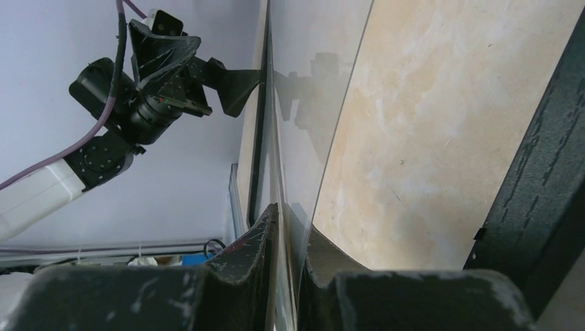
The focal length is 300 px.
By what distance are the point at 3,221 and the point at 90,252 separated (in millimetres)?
441

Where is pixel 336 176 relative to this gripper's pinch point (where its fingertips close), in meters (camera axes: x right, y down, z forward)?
(0.033, -0.015, 0.052)

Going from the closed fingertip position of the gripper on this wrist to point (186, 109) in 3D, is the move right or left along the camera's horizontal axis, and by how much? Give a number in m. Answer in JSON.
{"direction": "left", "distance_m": 0.128}

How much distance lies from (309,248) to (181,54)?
0.286 m

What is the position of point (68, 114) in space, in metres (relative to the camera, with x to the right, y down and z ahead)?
(-0.404, -0.095, 0.532)

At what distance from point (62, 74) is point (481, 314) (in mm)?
630

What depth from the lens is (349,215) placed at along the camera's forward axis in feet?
0.606

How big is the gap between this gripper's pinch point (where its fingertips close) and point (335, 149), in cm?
7.2

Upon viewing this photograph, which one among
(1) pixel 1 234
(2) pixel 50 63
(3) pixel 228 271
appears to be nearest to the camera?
(3) pixel 228 271

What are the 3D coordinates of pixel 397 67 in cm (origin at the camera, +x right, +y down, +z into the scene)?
(5.0, -4.8, 14.2)

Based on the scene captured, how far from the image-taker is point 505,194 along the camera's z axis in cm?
9.2

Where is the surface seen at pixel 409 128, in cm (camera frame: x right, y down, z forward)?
(5.3, -1.8, 13.4)

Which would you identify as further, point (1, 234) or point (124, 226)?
point (124, 226)

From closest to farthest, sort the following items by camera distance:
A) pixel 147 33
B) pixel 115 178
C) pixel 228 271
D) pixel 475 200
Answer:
pixel 228 271, pixel 475 200, pixel 147 33, pixel 115 178

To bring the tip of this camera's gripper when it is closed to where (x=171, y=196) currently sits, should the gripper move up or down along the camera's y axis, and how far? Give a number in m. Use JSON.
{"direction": "down", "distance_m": 0.051}

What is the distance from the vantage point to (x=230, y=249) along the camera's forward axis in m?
0.089

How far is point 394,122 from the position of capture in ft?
0.473

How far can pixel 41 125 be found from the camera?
533 millimetres

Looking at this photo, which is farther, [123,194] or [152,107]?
[123,194]

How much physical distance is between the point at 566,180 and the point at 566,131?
1.3 centimetres

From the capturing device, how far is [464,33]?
0.107 metres

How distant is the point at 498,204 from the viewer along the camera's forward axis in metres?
0.094

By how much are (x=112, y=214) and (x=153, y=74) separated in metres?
0.536

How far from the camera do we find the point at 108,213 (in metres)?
0.705

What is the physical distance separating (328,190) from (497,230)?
126 millimetres

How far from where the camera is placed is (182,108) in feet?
1.203

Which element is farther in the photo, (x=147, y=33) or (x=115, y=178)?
(x=115, y=178)
